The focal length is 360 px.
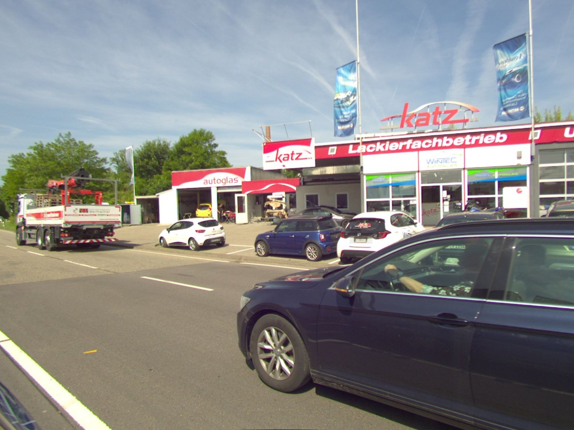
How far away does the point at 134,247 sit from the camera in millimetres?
18581

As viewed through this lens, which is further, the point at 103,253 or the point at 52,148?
the point at 52,148

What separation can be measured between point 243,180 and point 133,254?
16135 mm

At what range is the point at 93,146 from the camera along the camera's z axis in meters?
49.9

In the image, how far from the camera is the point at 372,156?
1840 centimetres

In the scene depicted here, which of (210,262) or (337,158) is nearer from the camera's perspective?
(210,262)

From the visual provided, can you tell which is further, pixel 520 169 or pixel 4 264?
pixel 520 169

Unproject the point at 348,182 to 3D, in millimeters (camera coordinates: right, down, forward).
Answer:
(4683, -2358, 27080)

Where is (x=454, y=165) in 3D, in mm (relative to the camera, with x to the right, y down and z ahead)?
(8065, -2335, 17301)

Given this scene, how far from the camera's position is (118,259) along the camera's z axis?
13921mm

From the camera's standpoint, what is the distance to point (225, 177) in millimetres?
31670

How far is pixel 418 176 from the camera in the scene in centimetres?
1790

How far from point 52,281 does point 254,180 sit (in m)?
23.9

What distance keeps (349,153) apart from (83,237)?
1320 cm

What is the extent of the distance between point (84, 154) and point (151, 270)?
151 ft

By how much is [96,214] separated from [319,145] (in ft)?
36.8

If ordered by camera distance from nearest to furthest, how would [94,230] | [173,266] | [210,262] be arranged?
[173,266], [210,262], [94,230]

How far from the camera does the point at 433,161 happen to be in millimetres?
17561

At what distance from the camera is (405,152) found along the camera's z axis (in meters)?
17.9

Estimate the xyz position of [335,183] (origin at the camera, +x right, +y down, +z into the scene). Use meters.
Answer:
(3.72, -2.37, 27.38)

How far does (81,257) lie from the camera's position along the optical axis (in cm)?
1462

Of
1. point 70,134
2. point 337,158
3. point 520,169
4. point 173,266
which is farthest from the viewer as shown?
point 70,134

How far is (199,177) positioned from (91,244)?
17544mm
